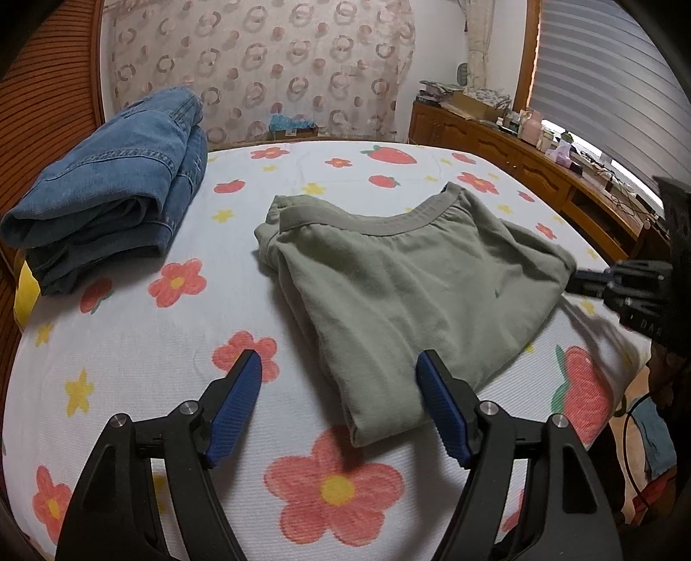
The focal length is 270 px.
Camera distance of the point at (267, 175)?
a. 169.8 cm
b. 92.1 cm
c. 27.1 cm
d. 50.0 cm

c.

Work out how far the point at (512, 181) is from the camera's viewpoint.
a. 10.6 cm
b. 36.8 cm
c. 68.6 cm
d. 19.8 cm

b.

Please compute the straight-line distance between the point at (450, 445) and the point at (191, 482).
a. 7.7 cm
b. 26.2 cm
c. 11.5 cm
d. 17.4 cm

a.

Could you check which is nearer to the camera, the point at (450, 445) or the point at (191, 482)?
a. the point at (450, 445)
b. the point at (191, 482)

b.

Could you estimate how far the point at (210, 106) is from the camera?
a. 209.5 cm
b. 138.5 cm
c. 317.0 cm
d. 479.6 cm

b.

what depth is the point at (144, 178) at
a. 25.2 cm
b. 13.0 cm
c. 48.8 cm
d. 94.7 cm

b.

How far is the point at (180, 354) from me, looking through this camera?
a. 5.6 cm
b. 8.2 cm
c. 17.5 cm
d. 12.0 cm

d.

